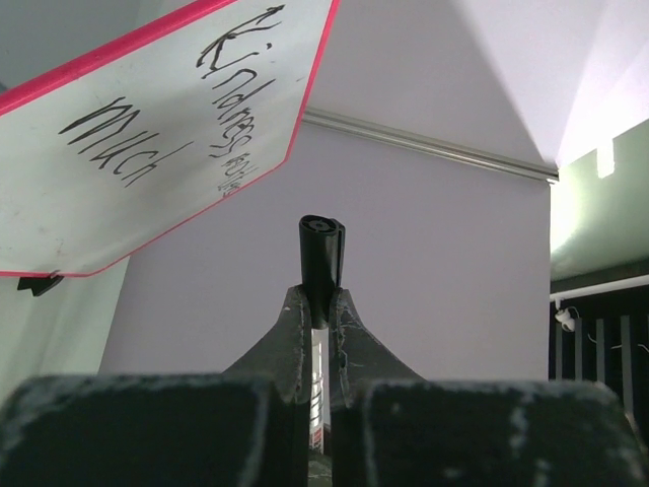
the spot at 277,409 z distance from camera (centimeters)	4.3
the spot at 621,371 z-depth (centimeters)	216.1
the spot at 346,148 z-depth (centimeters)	99.3
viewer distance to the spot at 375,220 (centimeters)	96.1
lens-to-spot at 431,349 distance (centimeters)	90.5
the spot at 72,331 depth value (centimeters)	59.7
